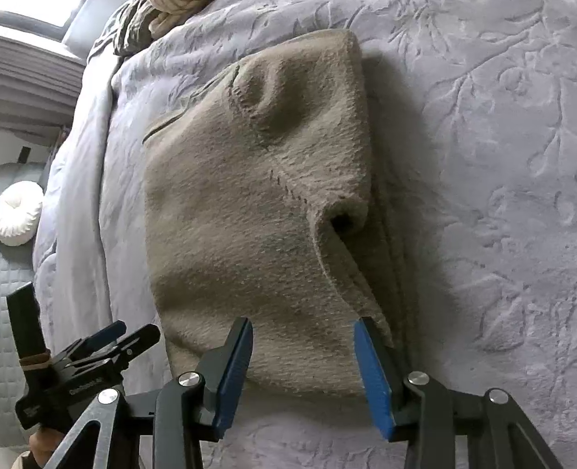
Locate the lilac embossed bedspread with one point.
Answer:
[516, 170]

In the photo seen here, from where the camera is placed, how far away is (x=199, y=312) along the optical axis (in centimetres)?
17.9

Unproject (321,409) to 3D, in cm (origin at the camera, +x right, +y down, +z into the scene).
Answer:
(1.8, 10.0, 13.8)

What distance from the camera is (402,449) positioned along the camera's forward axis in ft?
0.35

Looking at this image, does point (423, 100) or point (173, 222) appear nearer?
point (423, 100)

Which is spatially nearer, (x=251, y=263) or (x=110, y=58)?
(x=251, y=263)

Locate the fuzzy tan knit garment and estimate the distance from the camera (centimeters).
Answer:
(259, 216), 15.5 centimeters

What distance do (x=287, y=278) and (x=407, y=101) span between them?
0.12 metres

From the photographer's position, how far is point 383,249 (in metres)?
0.14

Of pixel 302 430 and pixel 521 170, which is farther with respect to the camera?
pixel 302 430

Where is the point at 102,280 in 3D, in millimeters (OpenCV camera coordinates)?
(-313, 71, 395)

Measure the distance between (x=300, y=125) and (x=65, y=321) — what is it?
0.70 meters

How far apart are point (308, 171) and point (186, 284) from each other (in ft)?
0.37

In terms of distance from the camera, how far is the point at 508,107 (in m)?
0.10

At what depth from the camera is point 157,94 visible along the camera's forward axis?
337mm

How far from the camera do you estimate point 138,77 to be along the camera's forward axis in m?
0.41

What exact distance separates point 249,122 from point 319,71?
0.05 metres

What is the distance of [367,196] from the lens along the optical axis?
122mm

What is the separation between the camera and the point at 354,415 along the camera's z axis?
0.414 ft
